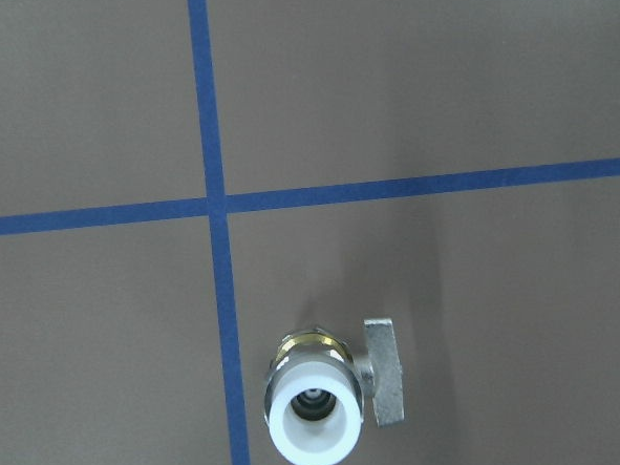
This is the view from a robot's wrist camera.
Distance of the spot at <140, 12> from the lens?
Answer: The spot at <140, 12> sits about 26.8 centimeters away.
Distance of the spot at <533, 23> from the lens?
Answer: The spot at <533, 23> sits about 27.1 centimeters away.
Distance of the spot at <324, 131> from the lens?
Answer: The spot at <324, 131> sits about 27.0 centimeters away.
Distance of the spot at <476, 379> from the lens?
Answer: The spot at <476, 379> sits about 27.3 centimeters away.
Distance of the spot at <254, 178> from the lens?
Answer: The spot at <254, 178> sits about 27.0 centimeters away.
